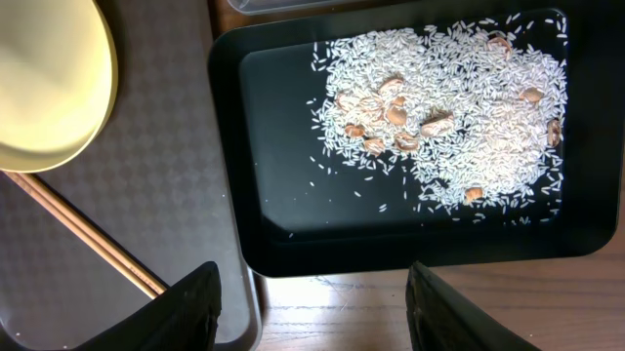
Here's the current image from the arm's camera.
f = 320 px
Which is closer to the hand's fingertips, the yellow plate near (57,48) or the black tray near (346,239)?

The black tray.

